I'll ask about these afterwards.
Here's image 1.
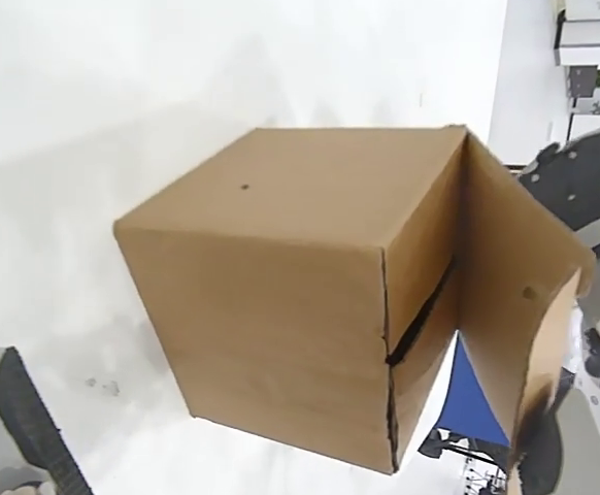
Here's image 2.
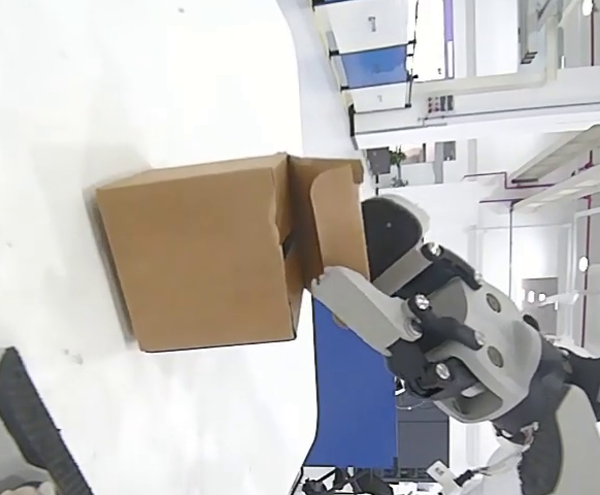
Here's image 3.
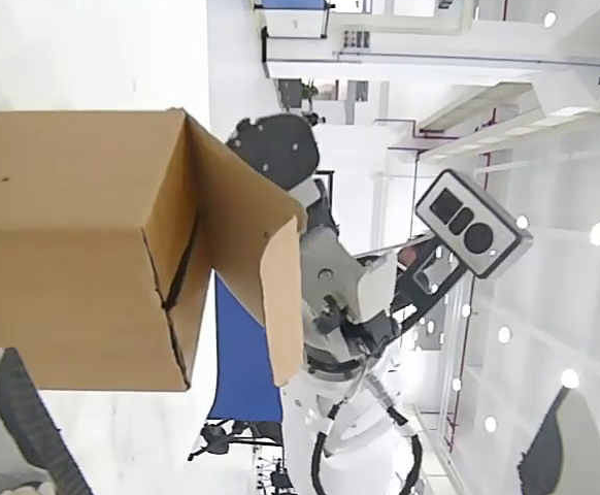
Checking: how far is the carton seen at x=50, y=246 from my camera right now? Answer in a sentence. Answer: The carton seen at x=50, y=246 has a depth from the camera of 150 mm.
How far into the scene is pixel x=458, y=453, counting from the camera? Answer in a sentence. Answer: From the viewpoint of this photo, pixel x=458, y=453 is 6541 mm away.
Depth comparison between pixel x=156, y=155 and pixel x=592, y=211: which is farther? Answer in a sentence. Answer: Of pixel x=156, y=155 and pixel x=592, y=211, the one sitting further away is pixel x=592, y=211.
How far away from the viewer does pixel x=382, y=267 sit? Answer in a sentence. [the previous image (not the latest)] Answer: Judging by eye, pixel x=382, y=267 is 273 mm from the camera.
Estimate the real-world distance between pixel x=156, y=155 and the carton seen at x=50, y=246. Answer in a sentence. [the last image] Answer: The real-world distance between pixel x=156, y=155 and the carton seen at x=50, y=246 is approximately 52 mm.
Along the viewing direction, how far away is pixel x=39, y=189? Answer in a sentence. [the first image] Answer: Looking through the camera, pixel x=39, y=189 is about 123 mm away.
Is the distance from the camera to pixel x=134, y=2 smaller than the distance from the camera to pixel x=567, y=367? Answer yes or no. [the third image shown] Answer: yes
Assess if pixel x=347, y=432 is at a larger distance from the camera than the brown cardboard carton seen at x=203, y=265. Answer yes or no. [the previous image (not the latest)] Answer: yes
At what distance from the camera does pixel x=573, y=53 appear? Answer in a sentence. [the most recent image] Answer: Judging by eye, pixel x=573, y=53 is 5024 mm from the camera.
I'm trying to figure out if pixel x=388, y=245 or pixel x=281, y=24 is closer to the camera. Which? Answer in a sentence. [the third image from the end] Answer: Between pixel x=388, y=245 and pixel x=281, y=24, the one that comes first in depth is pixel x=388, y=245.
